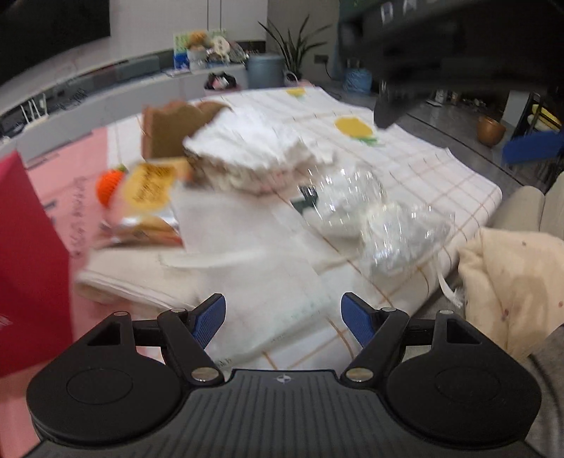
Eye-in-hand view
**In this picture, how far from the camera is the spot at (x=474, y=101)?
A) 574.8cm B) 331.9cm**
B

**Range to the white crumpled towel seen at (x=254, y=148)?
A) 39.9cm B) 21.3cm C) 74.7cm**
B

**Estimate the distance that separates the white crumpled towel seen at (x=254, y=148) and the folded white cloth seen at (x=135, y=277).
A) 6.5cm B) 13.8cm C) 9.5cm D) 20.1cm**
B

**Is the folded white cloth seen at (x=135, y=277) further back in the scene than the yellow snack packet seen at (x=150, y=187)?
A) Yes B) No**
B

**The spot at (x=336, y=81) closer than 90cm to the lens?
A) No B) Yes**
A

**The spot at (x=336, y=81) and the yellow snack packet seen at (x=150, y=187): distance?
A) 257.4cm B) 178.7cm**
A

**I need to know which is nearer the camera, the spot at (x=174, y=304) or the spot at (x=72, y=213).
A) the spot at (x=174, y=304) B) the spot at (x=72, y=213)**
A

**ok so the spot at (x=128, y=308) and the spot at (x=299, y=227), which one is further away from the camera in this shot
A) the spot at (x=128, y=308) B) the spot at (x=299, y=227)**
B

